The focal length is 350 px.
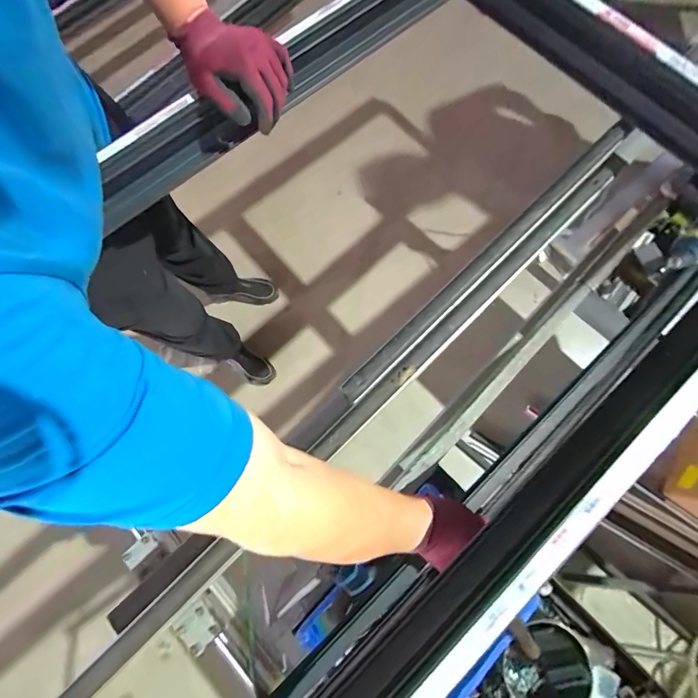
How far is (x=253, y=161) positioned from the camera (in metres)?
1.261

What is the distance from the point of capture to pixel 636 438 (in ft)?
1.245

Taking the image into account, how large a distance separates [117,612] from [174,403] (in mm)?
451

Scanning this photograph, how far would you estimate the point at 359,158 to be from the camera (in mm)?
1436

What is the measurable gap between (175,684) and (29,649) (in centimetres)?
46.8

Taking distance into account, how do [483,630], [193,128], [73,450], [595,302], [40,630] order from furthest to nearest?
1. [40,630]
2. [595,302]
3. [193,128]
4. [483,630]
5. [73,450]

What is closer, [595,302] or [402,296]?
[595,302]

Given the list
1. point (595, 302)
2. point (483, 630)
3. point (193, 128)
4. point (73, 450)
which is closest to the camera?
point (73, 450)

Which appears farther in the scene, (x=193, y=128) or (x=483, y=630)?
(x=193, y=128)

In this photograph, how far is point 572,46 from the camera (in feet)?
1.832

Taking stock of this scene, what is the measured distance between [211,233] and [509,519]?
4.435ft

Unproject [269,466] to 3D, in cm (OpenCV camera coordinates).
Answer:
(-6.7, 9.8, 29.0)

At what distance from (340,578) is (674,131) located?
0.883 m

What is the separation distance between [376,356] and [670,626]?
1.516 meters

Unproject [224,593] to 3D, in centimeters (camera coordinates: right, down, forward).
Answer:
(-19.3, 38.0, 53.7)

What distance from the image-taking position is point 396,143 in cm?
144.7

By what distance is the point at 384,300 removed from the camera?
4.606 feet

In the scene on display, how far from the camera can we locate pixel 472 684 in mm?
575

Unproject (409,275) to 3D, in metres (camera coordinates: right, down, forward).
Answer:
(0.249, -0.303, 1.425)

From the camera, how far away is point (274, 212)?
140.7cm

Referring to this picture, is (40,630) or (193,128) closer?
(193,128)

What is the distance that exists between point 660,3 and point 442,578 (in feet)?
8.535

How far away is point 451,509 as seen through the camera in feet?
1.598
